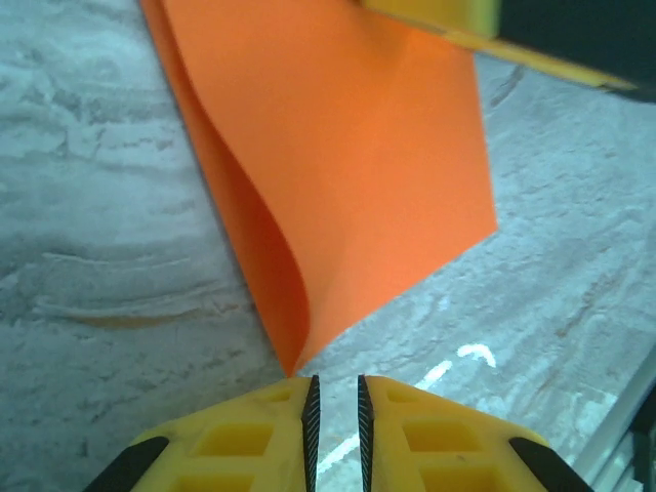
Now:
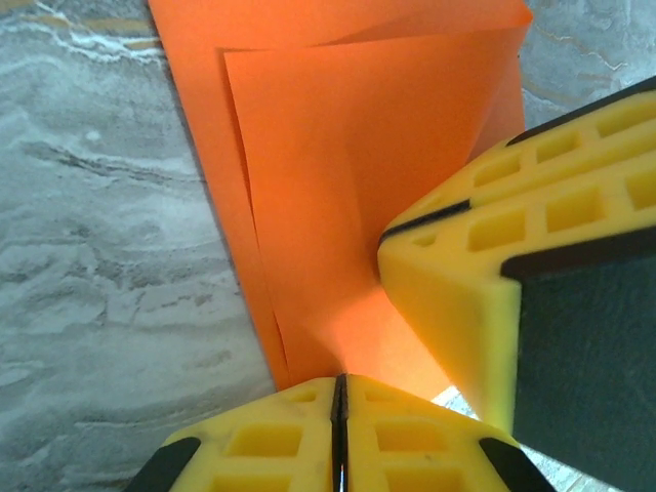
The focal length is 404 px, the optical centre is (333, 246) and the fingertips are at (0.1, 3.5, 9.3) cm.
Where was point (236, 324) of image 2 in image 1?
[197, 173]
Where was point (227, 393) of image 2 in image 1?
[193, 243]
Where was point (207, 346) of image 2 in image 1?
[171, 193]
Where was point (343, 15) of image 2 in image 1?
out of view
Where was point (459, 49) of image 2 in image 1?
out of view
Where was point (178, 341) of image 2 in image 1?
[142, 184]
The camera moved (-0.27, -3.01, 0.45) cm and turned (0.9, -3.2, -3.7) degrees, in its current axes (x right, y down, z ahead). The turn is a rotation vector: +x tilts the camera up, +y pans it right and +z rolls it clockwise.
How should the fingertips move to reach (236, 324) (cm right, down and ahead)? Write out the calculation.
In image 1: (197, 173)
Lens distortion: small
Without the rotation = (197, 173) rotated by (-0.9, 3.2, 3.7) degrees = (227, 173)
Parallax in y = 173 - 324 = -151 px
Pixels from centre = 173 - 246 = -73 px
Depth = (focal length × move down - pixels from centre × move ahead) / parallax = (404 × (-3.01) - (-73) × 0.45) / (-151) = (-1216.04 - (-32.85)) / (-151) = -1183.19 / (-151) = 7.8 cm
Right of the camera = (x - centre x) × depth / focal length = (236 - 333) × 7.8 / 404 = -1.9 cm
Down from the camera = (y - centre y) × depth / focal length = (324 - 246) × 7.8 / 404 = 1.5 cm
From the fingertips = (right, down, depth) - fingertips = (-1.9, 1.5, 7.8) - (0.1, 3.5, 9.3) = (-2.0, -2.0, -1.5) cm
Would the fingertips close on that exact spot? no
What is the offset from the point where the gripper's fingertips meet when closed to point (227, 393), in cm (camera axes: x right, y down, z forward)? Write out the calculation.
In image 1: (193, 243)
Lens distortion: small
Without the rotation = (193, 243) rotated by (-0.9, 3.2, 3.7) degrees = (218, 241)
Parallax in y = 241 - 393 = -152 px
Pixels from centre = 241 - 246 = -5 px
Depth = (focal length × move down - pixels from centre × move ahead) / parallax = (404 × (-3.01) - (-5) × 0.45) / (-152) = (-1216.04 - (-2.25)) / (-152) = -1213.79 / (-152) = 8.0 cm
Right of the camera = (x - centre x) × depth / focal length = (227 - 333) × 8.0 / 404 = -2.1 cm
Down from the camera = (y - centre y) × depth / focal length = (393 - 246) × 8.0 / 404 = 2.9 cm
From the fingertips = (right, down, depth) - fingertips = (-2.1, 2.9, 8.0) - (0.1, 3.5, 9.3) = (-2.2, -0.6, -1.3) cm
Would the fingertips close on that exact spot? maybe
